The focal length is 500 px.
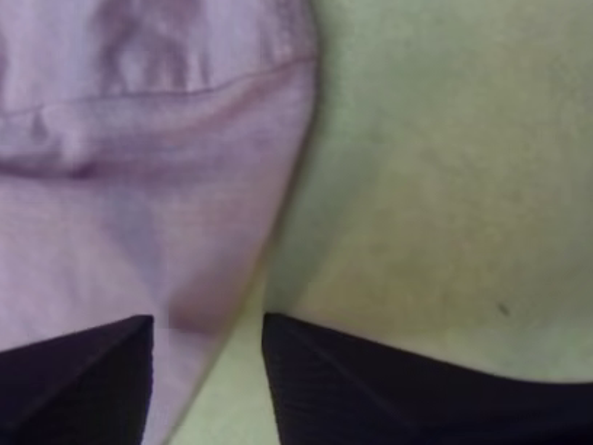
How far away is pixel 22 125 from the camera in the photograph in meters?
0.11

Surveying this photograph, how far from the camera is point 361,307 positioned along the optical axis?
4.48 inches

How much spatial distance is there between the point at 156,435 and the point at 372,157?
0.09 meters

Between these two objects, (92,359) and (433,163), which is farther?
(433,163)

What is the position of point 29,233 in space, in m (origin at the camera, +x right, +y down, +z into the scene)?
(-0.068, 0.003, 0.116)

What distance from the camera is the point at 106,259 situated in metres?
0.12

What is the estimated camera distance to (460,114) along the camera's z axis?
0.336 feet

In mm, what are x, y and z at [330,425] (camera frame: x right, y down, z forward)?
(6, 30, 70)

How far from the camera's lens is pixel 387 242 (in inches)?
4.33

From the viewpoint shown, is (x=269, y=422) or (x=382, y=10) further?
(x=269, y=422)

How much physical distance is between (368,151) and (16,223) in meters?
0.09

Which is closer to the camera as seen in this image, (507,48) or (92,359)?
(92,359)

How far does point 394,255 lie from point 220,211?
0.04 meters

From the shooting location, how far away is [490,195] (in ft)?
0.35

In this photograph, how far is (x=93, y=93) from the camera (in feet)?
0.35

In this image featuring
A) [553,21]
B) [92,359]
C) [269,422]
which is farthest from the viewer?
[269,422]

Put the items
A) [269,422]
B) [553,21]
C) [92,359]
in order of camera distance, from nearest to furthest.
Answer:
[92,359] → [553,21] → [269,422]

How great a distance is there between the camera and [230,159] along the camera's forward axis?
0.11 m

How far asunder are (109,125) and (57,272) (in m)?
0.04

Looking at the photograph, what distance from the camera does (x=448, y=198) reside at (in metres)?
0.11

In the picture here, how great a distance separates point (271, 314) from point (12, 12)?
100mm

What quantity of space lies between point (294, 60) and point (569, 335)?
0.09 meters

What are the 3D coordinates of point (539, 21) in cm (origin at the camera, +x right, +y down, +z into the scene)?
(5.6, -4.3, 9.6)
